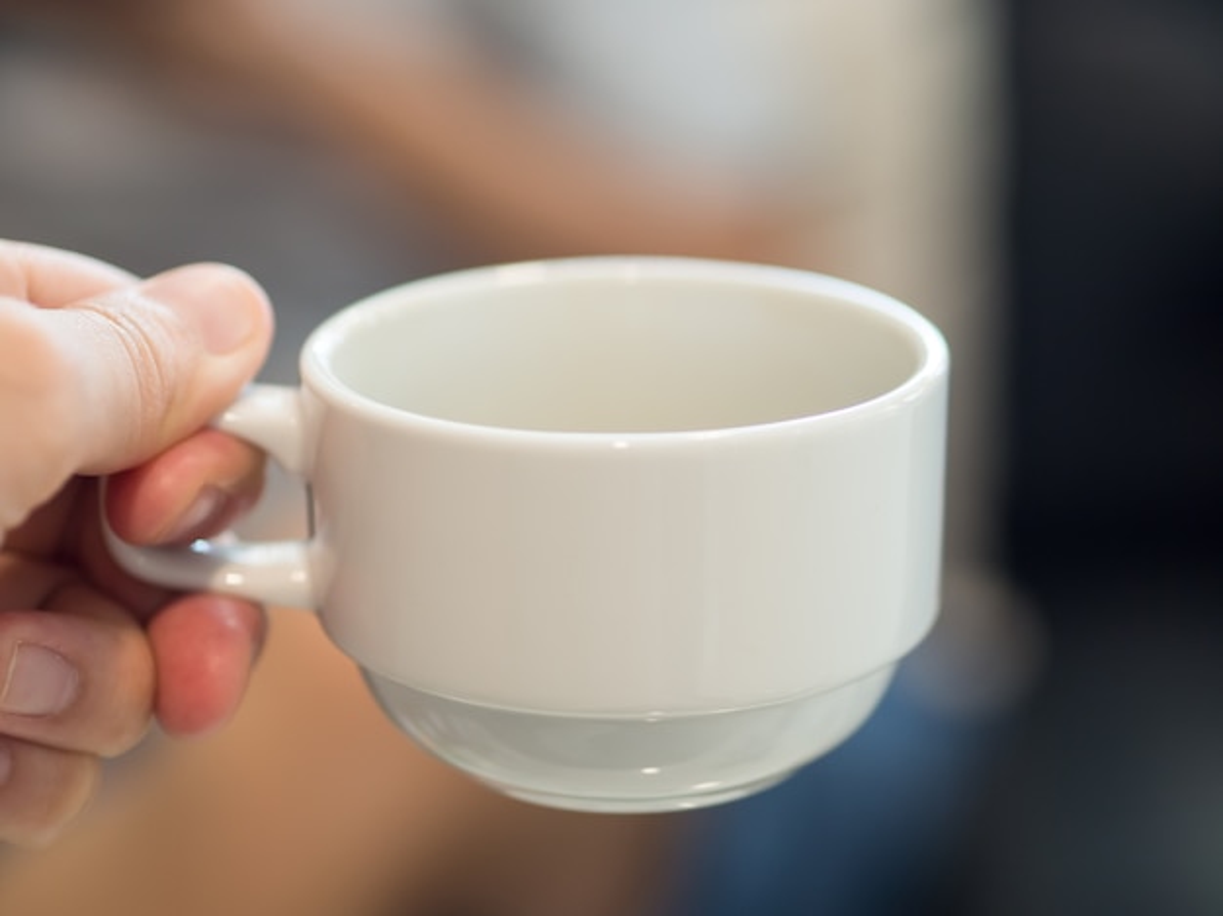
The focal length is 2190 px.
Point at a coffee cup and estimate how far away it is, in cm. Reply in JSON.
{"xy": [608, 516], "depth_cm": 24.1}
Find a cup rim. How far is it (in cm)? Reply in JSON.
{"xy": [633, 272], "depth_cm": 29.9}
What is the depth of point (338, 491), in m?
0.260
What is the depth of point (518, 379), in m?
0.306
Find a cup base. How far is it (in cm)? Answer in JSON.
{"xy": [630, 745], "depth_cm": 25.6}
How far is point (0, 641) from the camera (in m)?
0.297
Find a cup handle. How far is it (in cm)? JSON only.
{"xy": [227, 551], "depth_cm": 28.2}
